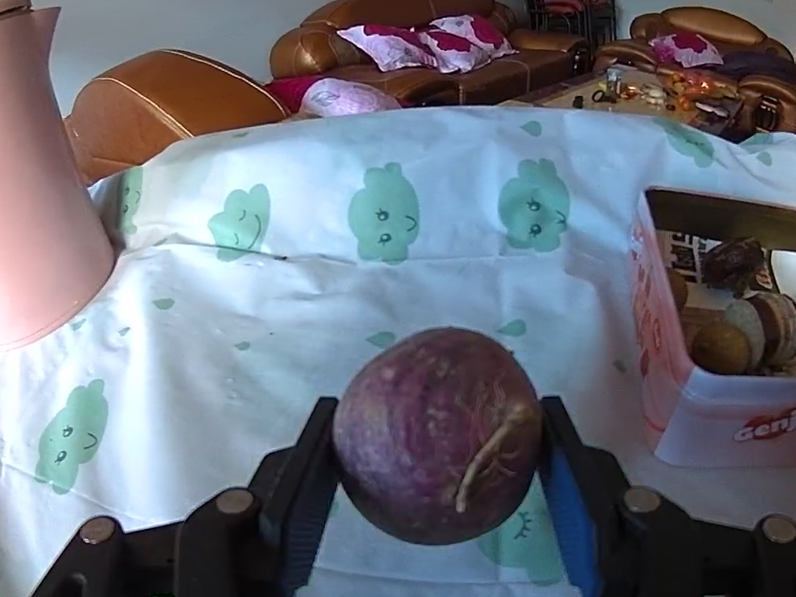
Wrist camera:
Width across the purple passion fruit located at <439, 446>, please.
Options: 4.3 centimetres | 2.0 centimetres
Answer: 4.3 centimetres
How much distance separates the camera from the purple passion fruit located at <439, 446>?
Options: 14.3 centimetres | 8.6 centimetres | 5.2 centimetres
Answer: 8.6 centimetres
